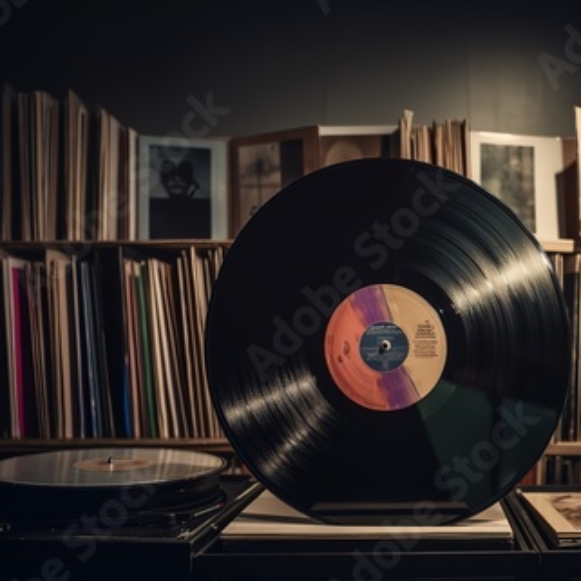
object width the record center label @ (384, 346)	4 in
width (the vinyl record @ (388, 344))	12 in
the album cover @ (308, 527) ↔ the vinyl record @ (388, 344) distance	6 in
